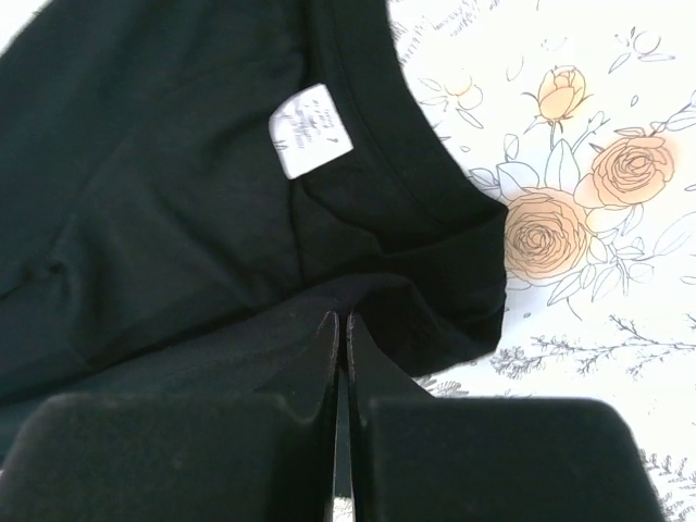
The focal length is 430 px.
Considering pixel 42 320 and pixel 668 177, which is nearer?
pixel 668 177

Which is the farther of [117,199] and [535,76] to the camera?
[117,199]

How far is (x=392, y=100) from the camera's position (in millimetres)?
179

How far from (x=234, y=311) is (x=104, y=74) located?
13.9 cm

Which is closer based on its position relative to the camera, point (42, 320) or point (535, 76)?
point (535, 76)

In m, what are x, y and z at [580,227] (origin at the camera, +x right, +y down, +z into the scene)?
(0.094, -0.015, 0.173)

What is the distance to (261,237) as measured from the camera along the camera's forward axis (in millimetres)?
221

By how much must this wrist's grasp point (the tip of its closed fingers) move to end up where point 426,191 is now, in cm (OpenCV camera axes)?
(3.6, -5.1, 3.8)

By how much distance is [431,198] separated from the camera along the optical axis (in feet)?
0.615

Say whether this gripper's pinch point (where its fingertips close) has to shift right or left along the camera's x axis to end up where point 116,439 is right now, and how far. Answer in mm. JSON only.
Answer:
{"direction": "left", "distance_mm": 16}

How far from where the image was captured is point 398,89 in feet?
0.579

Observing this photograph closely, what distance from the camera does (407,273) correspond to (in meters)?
0.197

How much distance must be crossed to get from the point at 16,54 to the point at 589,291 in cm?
30.1

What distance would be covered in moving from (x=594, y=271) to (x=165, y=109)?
0.212 metres

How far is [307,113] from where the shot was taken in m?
0.191

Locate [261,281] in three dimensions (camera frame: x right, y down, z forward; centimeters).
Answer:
(-4.7, 0.8, 23.3)

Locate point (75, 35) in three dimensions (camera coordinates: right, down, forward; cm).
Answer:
(-13.3, -11.3, 20.6)

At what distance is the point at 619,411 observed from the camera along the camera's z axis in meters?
0.194

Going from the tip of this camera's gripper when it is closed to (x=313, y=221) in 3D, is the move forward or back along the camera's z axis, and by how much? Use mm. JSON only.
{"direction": "forward", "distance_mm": 59}

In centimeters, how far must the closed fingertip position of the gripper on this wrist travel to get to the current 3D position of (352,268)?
6.2

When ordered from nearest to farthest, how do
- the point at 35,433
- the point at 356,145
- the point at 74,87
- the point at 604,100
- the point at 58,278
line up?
1. the point at 35,433
2. the point at 604,100
3. the point at 356,145
4. the point at 74,87
5. the point at 58,278

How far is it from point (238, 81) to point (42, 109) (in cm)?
11.9

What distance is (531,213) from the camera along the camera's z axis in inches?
6.96

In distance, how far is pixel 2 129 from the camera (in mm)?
238

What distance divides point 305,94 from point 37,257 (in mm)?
212

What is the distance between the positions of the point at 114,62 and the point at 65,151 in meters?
0.064

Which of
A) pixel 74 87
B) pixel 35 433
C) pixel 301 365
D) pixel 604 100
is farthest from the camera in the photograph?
pixel 74 87
